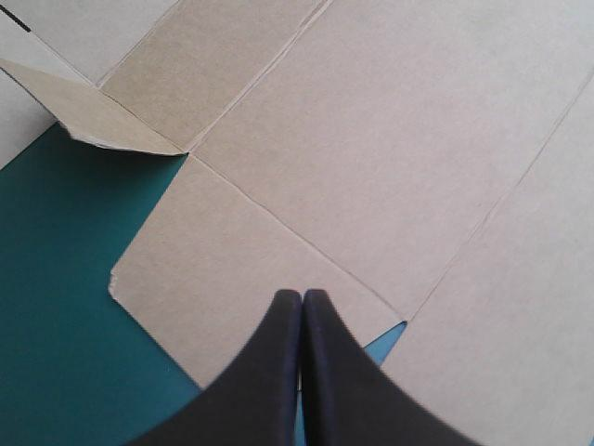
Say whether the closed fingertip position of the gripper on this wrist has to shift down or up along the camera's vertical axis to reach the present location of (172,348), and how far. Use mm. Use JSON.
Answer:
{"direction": "down", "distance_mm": 47}

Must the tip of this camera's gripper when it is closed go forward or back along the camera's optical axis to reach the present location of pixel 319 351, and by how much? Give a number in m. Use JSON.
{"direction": "back", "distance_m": 0.035}

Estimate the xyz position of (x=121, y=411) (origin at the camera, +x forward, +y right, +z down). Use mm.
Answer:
(235, -89, 106)

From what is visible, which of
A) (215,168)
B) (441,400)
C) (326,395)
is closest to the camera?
(326,395)

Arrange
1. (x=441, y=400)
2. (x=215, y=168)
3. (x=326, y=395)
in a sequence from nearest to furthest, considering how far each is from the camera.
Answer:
1. (x=326, y=395)
2. (x=441, y=400)
3. (x=215, y=168)

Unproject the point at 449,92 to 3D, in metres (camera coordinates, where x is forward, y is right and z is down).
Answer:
(0.335, 0.112, -0.079)

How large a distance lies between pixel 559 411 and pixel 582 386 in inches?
0.72

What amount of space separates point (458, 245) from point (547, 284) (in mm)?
51

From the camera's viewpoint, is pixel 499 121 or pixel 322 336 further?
pixel 499 121

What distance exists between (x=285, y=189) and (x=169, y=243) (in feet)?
0.260

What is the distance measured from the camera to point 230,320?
254 millimetres

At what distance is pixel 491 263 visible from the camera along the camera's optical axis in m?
0.267

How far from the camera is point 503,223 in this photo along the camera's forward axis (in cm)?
28.1

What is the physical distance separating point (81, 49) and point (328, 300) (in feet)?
1.096

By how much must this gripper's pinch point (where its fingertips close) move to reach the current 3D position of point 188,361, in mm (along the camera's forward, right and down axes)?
(123, -58, 53)

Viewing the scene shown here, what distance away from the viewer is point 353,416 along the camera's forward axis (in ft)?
0.219

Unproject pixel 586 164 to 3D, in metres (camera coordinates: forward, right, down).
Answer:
(0.303, 0.190, -0.024)

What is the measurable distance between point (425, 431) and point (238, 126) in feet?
0.904

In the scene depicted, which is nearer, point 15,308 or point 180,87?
point 15,308

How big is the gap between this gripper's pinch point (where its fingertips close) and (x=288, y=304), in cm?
1.7

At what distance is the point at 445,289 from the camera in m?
0.259

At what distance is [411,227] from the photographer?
27.9 cm

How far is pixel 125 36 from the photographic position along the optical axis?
0.365 m

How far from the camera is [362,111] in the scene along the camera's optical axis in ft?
1.068

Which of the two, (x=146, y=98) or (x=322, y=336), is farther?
(x=146, y=98)

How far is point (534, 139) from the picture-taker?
31.4 cm

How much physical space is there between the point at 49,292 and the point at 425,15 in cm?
33.9
